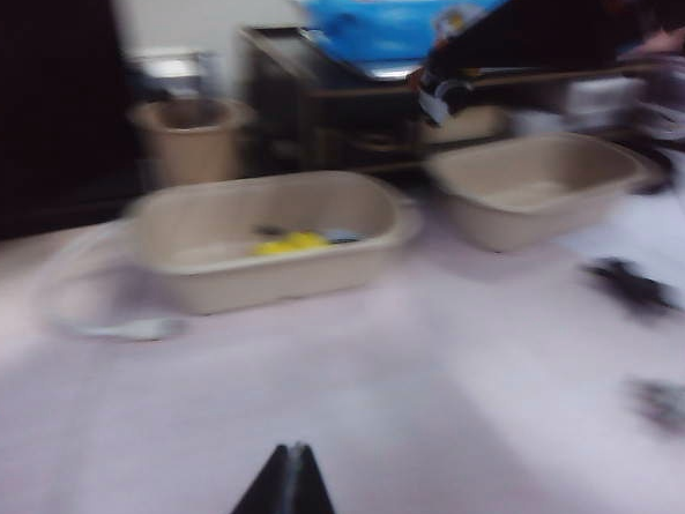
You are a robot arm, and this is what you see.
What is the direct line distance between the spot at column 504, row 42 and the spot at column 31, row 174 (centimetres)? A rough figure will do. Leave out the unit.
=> 30
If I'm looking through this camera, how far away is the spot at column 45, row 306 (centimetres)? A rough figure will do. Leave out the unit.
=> 35
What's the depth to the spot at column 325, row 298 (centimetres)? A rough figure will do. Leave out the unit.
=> 36
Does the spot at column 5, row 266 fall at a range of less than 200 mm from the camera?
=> No
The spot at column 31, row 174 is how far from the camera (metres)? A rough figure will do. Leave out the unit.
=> 0.35
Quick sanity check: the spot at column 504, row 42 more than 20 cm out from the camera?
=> Yes
